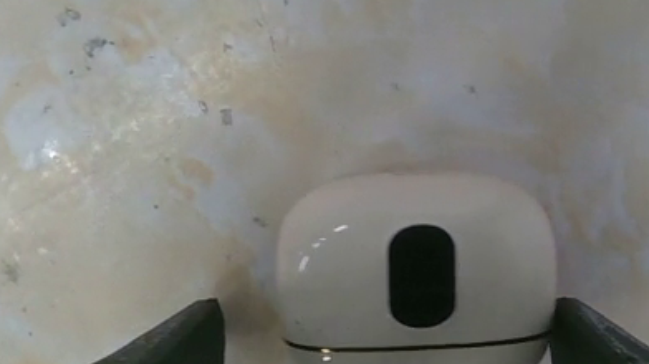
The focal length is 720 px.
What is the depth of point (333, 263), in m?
0.134
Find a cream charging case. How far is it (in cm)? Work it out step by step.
Position in the image: (418, 252)
Opposite edges: (277, 288), (555, 288)
Size in pixels = 555 - 277 = 278 px
Actual size ≈ 5.4 cm
Distance = focal length × actual size / size in pixels = 720 × 5.4 / 278 = 14.0 cm
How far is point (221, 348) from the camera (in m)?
0.143
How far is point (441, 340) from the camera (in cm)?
13.6
